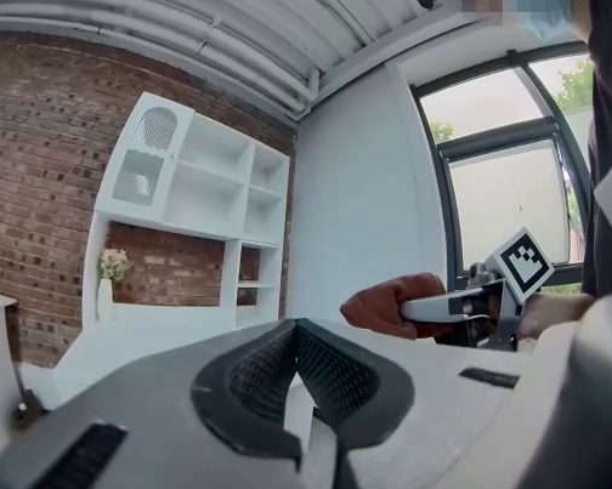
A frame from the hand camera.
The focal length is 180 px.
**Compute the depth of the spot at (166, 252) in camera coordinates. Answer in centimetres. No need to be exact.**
From the viewpoint of this photo, the spot at (166, 252) is 94 centimetres away.

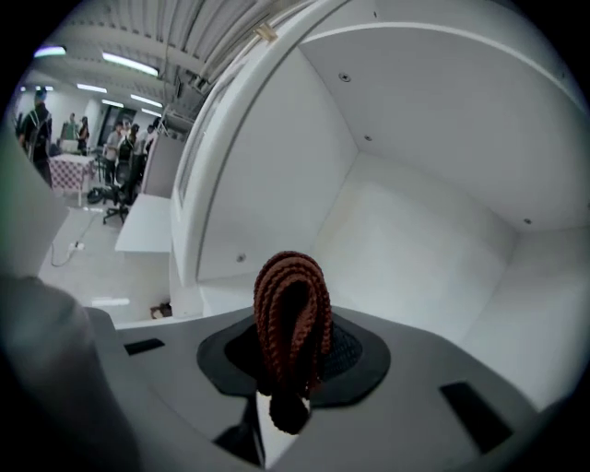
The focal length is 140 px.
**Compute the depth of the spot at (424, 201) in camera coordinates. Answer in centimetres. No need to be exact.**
From the viewpoint of this photo, the spot at (424, 201) is 20 centimetres away.

